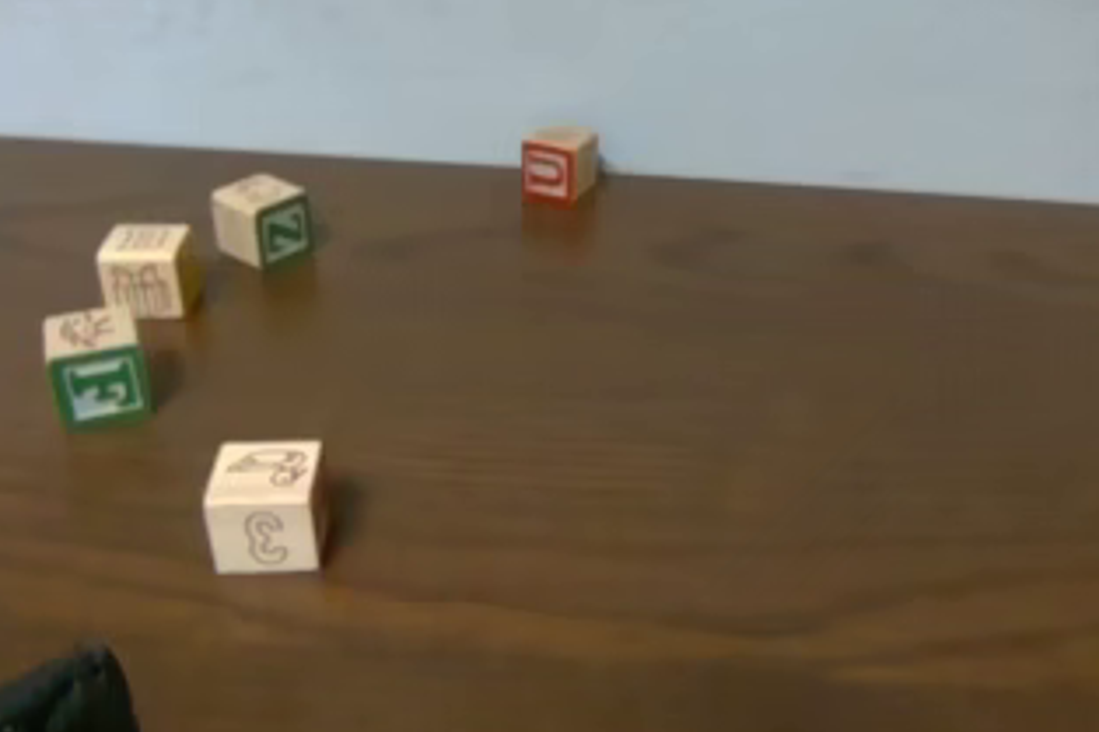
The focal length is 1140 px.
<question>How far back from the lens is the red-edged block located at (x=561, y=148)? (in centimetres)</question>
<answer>56.0 cm</answer>
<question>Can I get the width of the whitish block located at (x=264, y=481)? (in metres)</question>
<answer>0.033 m</answer>
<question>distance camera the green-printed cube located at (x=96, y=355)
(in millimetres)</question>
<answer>387 mm</answer>
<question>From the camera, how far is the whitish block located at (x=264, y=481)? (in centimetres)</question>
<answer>33.4 cm</answer>
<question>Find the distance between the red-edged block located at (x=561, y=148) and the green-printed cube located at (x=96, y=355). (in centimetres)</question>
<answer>24.4 cm</answer>
